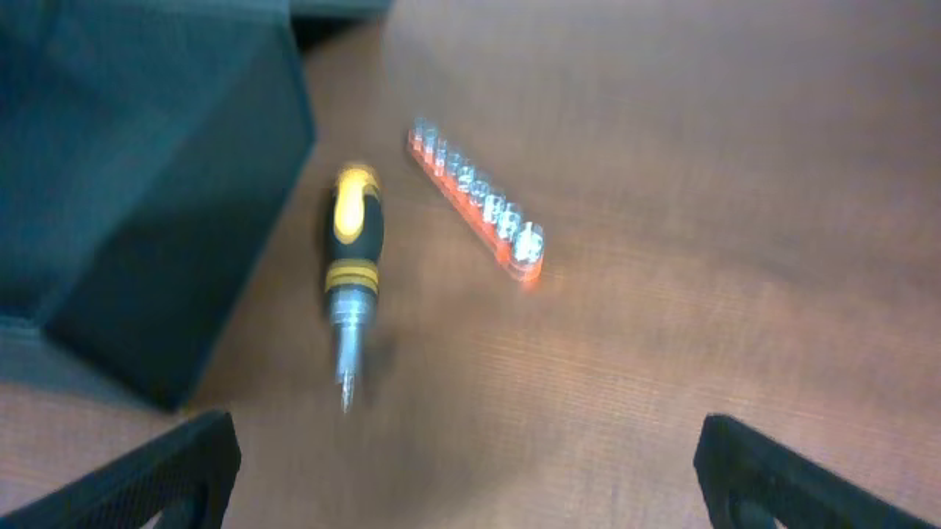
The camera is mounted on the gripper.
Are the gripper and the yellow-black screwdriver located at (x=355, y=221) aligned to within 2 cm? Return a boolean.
false
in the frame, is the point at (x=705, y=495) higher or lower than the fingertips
lower
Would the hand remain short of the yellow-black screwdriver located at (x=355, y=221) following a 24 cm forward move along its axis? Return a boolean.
false
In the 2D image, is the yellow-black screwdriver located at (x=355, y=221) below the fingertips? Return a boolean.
false
